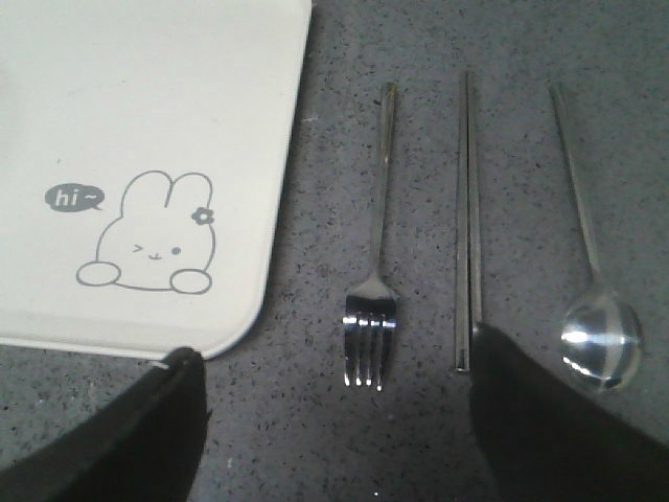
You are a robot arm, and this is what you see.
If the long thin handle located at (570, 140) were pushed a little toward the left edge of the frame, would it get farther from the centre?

no

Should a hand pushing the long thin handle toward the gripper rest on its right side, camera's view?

yes

